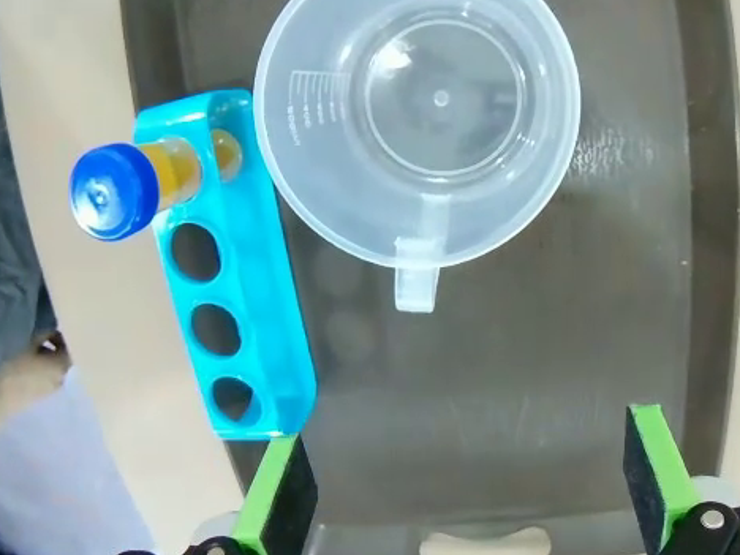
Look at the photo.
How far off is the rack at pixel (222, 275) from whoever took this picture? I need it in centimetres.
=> 25.2
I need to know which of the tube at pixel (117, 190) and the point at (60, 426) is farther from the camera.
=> point at (60, 426)
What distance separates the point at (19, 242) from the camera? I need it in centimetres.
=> 40.9
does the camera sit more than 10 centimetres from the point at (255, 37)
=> yes
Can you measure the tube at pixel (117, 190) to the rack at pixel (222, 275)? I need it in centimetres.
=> 7.7
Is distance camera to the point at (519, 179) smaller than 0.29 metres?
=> yes
